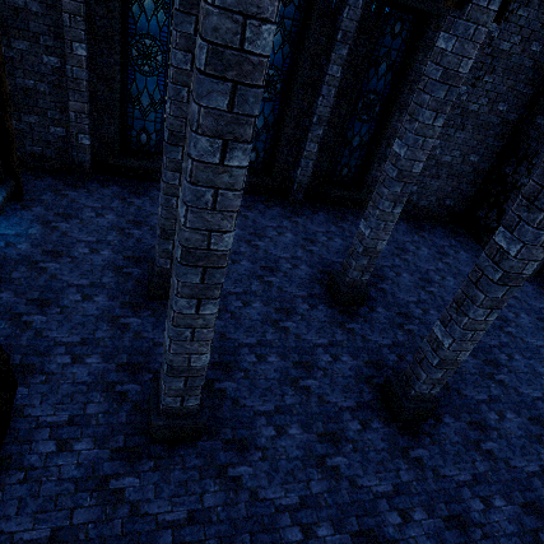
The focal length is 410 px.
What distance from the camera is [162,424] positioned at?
17.0 ft

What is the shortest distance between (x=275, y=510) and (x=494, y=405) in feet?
16.7

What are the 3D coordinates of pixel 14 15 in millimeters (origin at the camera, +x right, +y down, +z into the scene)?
(-5239, -5147, 8971)

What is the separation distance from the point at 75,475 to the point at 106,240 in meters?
5.38

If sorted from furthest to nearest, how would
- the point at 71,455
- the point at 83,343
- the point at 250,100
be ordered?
the point at 83,343, the point at 71,455, the point at 250,100

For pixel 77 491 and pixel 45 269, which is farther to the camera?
pixel 45 269

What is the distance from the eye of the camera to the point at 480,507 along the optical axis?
579cm

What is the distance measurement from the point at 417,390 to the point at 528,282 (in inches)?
335

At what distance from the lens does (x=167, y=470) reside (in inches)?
203

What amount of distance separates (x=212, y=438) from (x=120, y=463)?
1.26 metres

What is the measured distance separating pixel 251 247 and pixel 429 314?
466 cm

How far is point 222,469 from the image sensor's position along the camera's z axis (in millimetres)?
5354

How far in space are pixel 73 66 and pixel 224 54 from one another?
328 inches

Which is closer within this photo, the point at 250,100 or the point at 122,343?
the point at 250,100

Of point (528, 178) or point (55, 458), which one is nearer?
point (55, 458)

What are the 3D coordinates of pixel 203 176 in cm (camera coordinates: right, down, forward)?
(-57, -77, 346)

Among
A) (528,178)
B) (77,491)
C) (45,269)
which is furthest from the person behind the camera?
(528,178)

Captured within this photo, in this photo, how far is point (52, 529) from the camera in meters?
4.33

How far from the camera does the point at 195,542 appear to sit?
14.9 ft

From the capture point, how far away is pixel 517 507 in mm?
5937

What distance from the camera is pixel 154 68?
10.5 metres

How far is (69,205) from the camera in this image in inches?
385

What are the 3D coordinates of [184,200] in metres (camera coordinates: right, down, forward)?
(-0.76, -0.60, 3.62)
